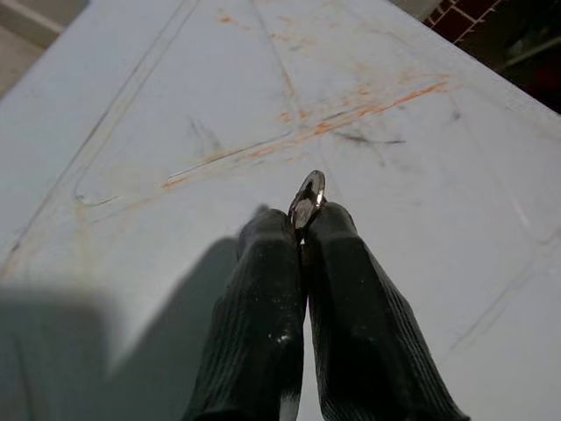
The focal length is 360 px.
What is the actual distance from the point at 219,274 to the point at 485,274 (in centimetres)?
12.2

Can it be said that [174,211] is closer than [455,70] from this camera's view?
Yes

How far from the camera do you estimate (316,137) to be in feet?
0.491

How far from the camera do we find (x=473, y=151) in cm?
18.7

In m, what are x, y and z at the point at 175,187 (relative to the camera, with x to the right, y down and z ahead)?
(-0.035, -0.006, 0.118)

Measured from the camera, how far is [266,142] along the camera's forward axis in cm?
13.8

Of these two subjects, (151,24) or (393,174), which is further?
(393,174)

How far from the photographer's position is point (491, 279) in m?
0.159

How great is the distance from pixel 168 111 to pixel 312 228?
71 millimetres

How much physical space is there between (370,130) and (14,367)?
15.1cm

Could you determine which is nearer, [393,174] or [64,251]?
[64,251]

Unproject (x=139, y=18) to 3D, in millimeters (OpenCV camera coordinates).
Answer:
(-54, -73, 137)

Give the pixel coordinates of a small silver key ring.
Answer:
(307, 199)

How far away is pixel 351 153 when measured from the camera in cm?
15.4

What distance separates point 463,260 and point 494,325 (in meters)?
0.030

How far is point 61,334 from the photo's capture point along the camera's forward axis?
90mm

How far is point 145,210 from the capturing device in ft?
0.364

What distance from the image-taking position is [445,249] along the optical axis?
0.506 ft
